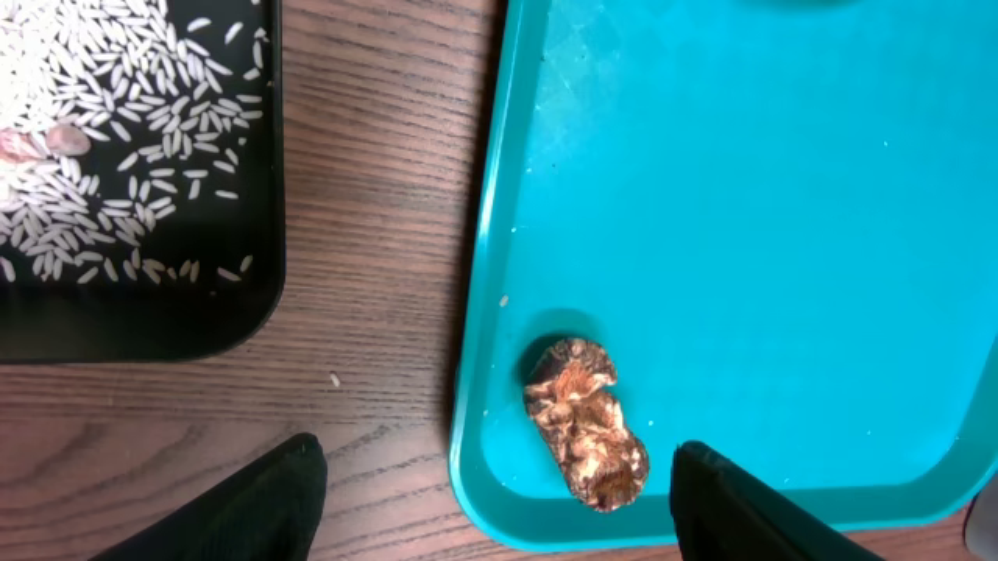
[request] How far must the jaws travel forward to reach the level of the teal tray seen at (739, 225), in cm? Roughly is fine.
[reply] ~13 cm
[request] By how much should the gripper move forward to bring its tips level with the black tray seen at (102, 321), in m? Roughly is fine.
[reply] ~0.05 m
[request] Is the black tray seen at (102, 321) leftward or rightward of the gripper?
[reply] left
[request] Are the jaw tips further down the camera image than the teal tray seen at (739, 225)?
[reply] yes
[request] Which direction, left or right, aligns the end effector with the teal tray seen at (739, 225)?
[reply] right
